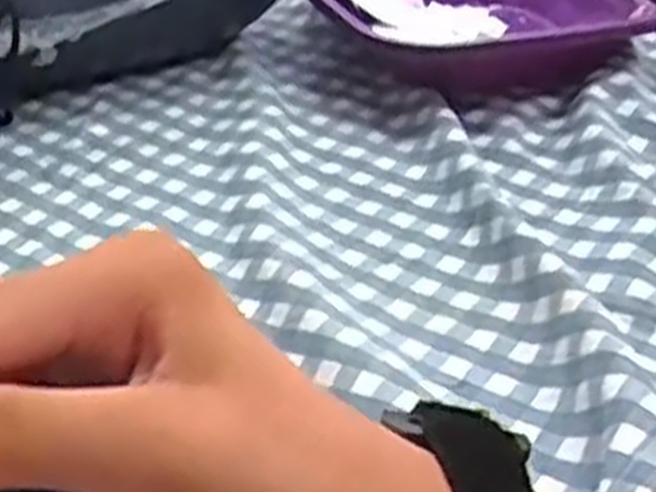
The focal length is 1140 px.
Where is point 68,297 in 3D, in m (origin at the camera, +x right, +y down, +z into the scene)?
(-0.055, 0.011, 0.238)

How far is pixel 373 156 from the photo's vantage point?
0.577 meters

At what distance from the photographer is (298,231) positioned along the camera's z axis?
1.656ft

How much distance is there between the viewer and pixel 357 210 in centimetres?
53.2

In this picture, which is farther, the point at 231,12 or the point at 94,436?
the point at 231,12

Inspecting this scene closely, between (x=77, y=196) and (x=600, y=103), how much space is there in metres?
0.265

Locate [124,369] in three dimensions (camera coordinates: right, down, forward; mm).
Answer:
(-45, 27, 246)

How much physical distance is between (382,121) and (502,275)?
0.161 meters

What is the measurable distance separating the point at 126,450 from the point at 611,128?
0.411 meters

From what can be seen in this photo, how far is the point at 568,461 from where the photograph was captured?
38.6 cm

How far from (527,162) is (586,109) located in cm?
4.7

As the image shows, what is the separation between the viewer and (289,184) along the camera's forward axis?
0.544 m

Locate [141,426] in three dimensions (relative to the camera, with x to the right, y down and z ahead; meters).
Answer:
(-0.036, 0.035, 0.216)

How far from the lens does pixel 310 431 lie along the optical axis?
0.239m

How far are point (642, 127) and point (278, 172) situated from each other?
18.3 centimetres

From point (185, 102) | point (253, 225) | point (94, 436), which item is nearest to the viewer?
point (94, 436)

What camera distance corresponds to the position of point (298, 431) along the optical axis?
23.6 centimetres

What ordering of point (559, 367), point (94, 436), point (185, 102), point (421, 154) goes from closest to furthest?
point (94, 436) < point (559, 367) < point (421, 154) < point (185, 102)

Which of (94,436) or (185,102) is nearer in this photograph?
(94,436)

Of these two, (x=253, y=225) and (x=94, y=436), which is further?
(x=253, y=225)

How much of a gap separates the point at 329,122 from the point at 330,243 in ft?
0.412

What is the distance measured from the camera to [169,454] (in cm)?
21.6

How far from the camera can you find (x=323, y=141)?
0.592m
